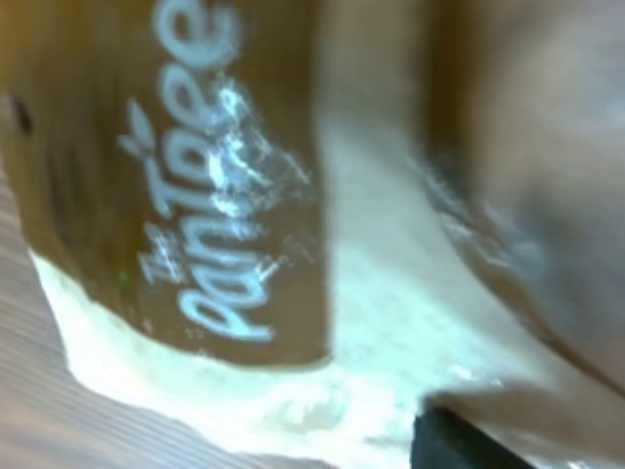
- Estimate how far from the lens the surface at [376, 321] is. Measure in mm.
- 108mm
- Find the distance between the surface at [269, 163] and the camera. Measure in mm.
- 95mm
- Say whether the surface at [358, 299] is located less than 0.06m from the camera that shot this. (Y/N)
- N
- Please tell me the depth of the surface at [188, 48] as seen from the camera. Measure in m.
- 0.088m
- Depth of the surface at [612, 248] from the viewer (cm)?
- 9.8cm
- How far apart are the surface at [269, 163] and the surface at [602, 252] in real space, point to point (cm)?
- 4.9cm
